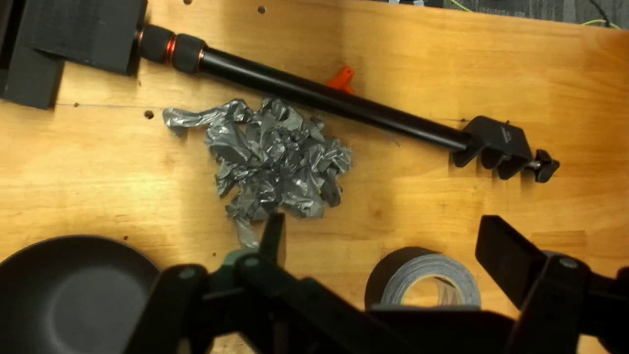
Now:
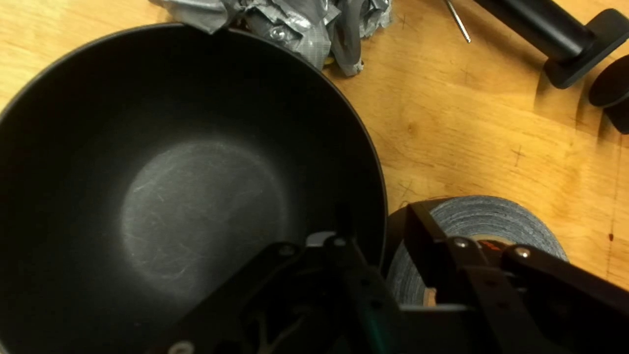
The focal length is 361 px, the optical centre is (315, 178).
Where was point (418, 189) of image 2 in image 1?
[388, 246]
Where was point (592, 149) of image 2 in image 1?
[489, 186]
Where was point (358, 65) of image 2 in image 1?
[340, 198]
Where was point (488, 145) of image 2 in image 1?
[424, 207]
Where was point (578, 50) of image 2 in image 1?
[464, 147]
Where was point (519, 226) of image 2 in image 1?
[441, 266]
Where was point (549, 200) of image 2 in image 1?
[466, 226]
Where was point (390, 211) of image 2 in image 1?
[374, 265]
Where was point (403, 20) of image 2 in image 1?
[359, 150]
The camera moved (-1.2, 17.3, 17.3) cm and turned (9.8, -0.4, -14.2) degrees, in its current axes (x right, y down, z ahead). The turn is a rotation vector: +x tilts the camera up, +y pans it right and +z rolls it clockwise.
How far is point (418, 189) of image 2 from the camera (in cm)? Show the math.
Match in image 1: (388, 246)
Lens distortion: small
Without the rotation = (388, 246) rotated by (-9.8, 0.4, 14.2) degrees = (367, 330)
Disparity in y = 330 - 189 = 141 px
Pixels from centre = 330 - 178 = 152 px
Depth = (focal length × move down - pixels from centre × move ahead) / disparity = (361 × 17.3 - 152 × 17.3) / 141 = (6245.3 - 2629.6) / 141 = 3615.7 / 141 = 25.6 cm
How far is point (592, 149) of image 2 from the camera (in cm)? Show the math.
Match in image 1: (489, 186)
Lens distortion: small
Without the rotation = (489, 186) rotated by (-9.8, 0.4, 14.2) degrees = (482, 293)
Disparity in y = 293 - 149 = 144 px
Pixels from centre = 293 - 178 = 115 px
Depth = (focal length × move down - pixels from centre × move ahead) / disparity = (361 × 17.3 - 115 × 17.3) / 144 = (6245.3 - 1989.5) / 144 = 4255.8 / 144 = 29.6 cm
